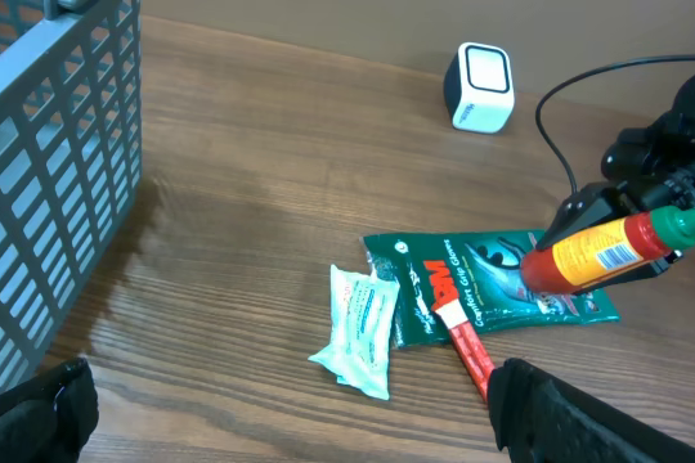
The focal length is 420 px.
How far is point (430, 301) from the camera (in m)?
0.46
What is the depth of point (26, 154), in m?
0.23
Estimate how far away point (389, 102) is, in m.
0.68
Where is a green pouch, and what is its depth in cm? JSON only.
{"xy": [481, 256], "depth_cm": 50.8}
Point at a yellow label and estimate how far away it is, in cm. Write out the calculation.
Pixel: (596, 252)
Opposite edges: (587, 228), (603, 275)
Span in pixels = √((603 - 587)² + (275 - 228)²) = 50 px
Real span ≈ 4.8 cm
Depth = focal length × real span / span in pixels = 420 × 4.8 / 50 = 40.3 cm
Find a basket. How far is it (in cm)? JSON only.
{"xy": [12, 72], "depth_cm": 18.7}
